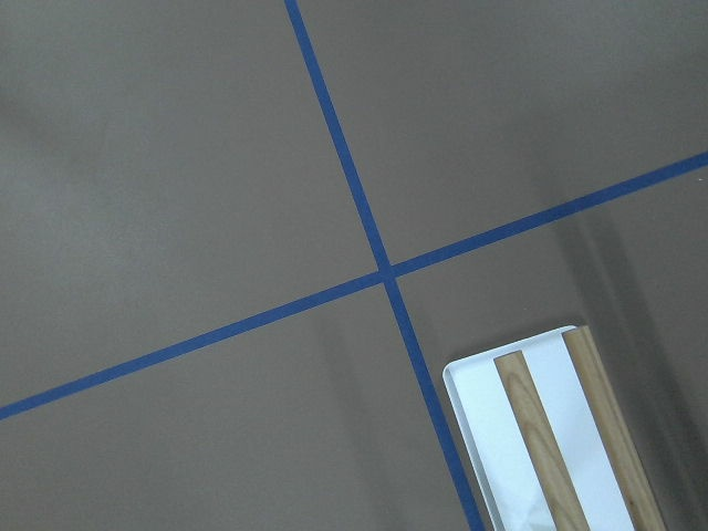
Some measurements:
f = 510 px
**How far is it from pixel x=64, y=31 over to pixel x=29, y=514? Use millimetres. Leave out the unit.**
443

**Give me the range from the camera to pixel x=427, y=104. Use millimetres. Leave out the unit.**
427

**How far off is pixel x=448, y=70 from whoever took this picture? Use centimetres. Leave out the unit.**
42.8

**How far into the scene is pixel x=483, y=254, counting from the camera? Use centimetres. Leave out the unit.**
40.2

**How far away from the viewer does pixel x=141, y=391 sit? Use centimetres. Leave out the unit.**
43.1

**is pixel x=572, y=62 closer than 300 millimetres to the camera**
No

